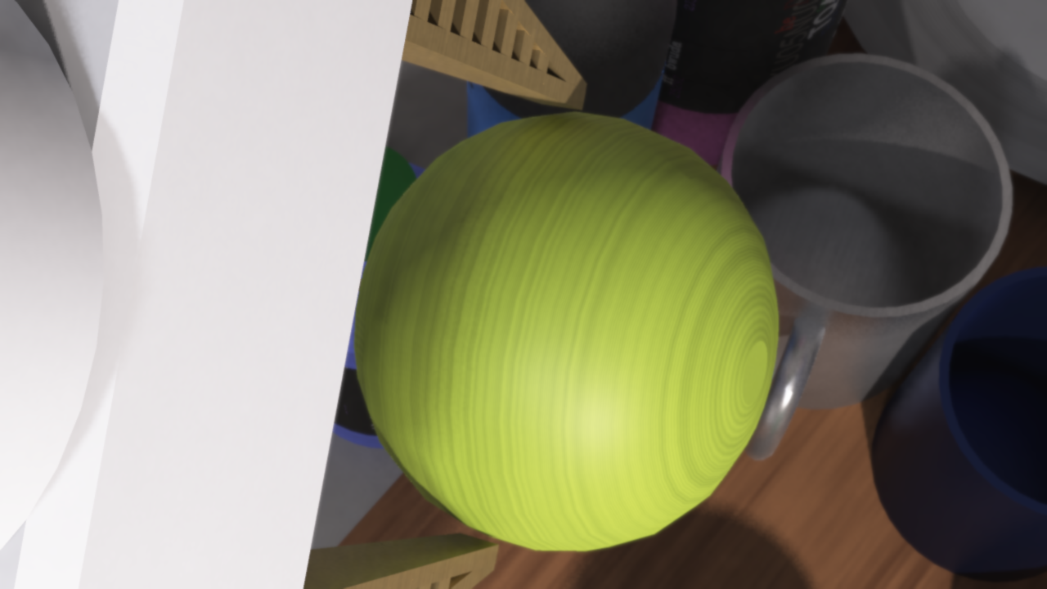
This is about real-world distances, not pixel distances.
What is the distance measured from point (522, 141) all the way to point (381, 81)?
91 mm

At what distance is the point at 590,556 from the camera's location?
533mm

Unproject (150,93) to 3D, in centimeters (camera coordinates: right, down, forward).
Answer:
(-3.4, -1.8, 14.6)

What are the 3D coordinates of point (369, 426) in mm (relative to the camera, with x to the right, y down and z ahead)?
(-51, 43, 521)

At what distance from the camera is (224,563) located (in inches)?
6.59

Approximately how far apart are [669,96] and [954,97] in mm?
98

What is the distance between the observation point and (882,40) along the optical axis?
586 mm

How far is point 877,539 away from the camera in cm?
53.8

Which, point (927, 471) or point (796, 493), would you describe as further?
point (796, 493)

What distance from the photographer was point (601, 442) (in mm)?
252

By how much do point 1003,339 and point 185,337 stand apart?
0.428 metres

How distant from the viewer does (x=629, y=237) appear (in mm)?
252

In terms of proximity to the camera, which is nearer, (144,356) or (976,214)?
(144,356)

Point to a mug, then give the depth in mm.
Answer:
[863,221], 578 mm

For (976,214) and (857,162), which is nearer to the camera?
(976,214)

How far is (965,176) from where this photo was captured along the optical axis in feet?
1.696

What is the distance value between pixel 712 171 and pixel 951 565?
0.297 m

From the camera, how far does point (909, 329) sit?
48.6cm
